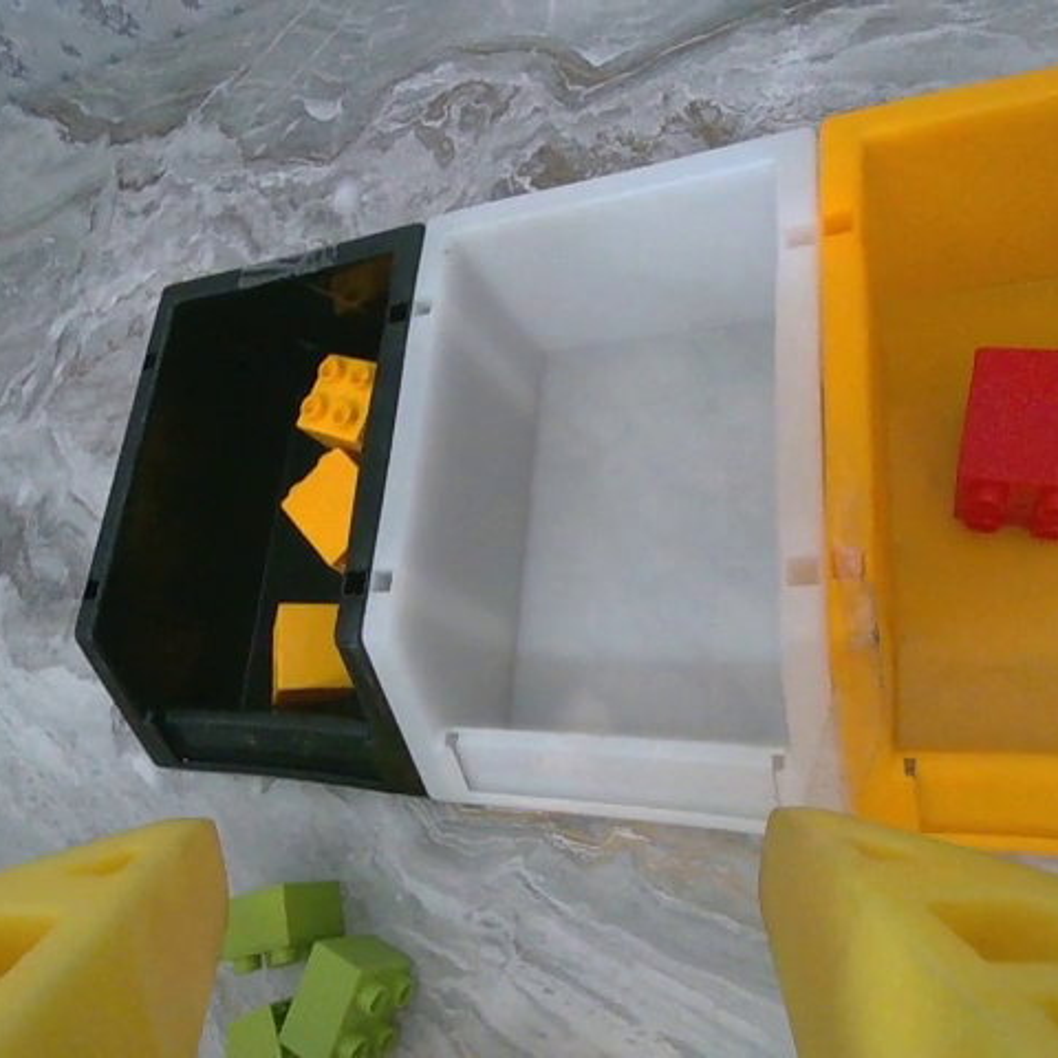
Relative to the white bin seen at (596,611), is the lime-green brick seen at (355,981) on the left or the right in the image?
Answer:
left
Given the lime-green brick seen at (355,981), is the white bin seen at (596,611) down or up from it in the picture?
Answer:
up
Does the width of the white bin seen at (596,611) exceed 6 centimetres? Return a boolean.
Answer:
true
